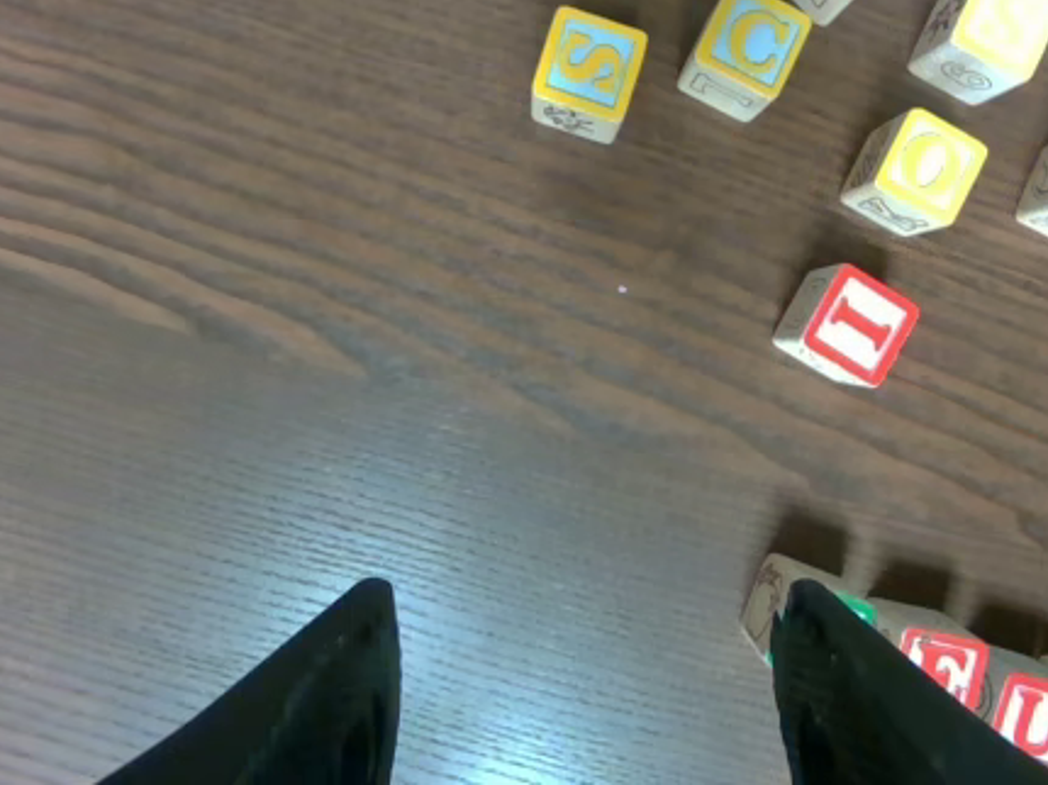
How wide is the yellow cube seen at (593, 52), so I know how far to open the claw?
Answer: About 2.9cm
